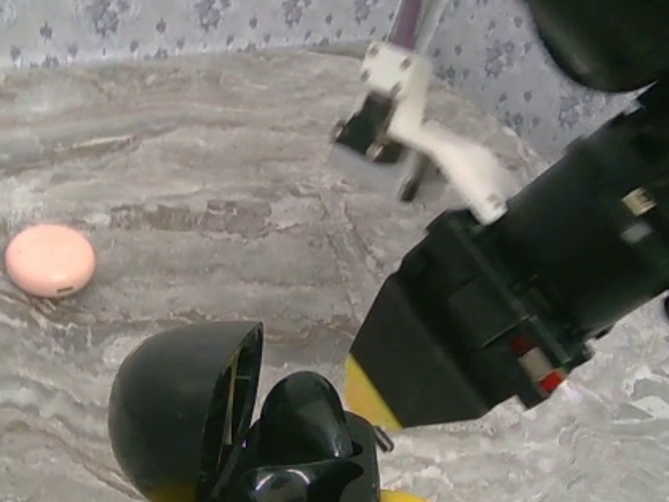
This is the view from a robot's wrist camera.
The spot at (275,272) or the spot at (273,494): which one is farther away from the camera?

the spot at (275,272)

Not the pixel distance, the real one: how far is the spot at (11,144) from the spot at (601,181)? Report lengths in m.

0.396 m

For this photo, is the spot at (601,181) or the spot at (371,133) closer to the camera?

the spot at (601,181)

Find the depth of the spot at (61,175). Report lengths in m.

0.427 m

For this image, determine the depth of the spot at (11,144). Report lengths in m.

0.434 m

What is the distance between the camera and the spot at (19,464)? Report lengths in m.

0.270 m

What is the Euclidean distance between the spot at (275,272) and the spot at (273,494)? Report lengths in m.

0.357 m

